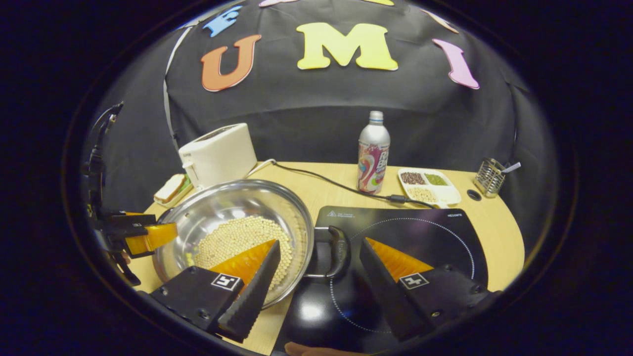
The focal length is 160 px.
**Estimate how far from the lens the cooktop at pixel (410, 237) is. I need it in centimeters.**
~17.9 cm.

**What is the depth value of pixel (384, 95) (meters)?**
~0.441 m.

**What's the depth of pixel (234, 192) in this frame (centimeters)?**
~26.9 cm.

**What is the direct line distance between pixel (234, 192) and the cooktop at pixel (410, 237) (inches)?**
~12.0 in.

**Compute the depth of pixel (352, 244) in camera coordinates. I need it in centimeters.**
~18.7 cm.

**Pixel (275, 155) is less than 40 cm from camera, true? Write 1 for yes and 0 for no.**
0

